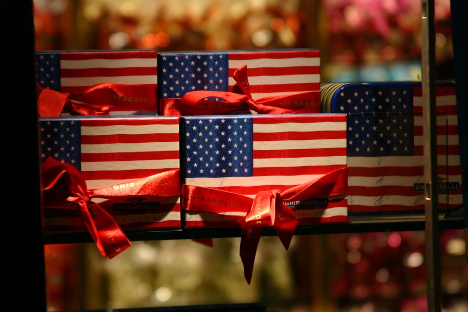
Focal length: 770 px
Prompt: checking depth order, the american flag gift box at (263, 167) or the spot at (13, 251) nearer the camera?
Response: the spot at (13, 251)

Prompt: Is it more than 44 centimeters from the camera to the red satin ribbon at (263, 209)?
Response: yes

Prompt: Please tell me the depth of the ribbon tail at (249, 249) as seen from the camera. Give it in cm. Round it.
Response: 88 centimeters

